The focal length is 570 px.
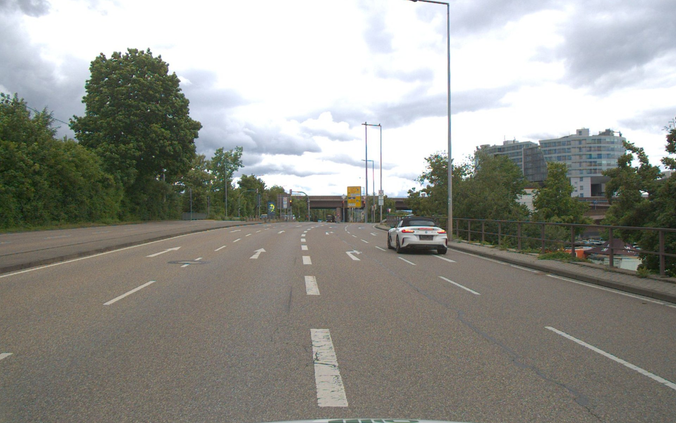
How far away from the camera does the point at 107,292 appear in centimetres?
1031

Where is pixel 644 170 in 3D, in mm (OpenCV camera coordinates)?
(7975, -1031, 14736)

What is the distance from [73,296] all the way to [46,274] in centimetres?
362

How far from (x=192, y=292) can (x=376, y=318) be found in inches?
156

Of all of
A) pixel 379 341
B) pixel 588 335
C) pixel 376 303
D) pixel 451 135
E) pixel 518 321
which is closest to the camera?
pixel 379 341

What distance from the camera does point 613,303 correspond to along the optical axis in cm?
999

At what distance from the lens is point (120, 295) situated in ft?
32.5

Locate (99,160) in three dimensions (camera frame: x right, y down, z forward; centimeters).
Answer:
(-1999, -408, 4801)

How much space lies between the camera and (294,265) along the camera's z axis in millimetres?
15966

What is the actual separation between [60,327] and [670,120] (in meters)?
15.3

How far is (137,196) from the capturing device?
56952 millimetres

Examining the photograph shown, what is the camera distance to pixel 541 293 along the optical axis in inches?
436

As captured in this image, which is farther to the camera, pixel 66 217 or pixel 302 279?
pixel 66 217

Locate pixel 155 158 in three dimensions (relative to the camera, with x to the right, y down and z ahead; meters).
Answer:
(-20.12, -5.59, 63.04)

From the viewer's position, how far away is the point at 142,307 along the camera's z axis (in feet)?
29.3

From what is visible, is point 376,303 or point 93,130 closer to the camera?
point 376,303

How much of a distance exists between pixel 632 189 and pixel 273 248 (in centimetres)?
1335

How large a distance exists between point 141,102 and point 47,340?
5694cm

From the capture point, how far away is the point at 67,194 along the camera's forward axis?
132 feet

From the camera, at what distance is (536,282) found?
1299 centimetres

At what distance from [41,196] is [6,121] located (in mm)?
4660

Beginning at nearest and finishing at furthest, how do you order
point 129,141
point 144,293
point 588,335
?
point 588,335 → point 144,293 → point 129,141

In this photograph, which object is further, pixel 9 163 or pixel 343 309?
pixel 9 163
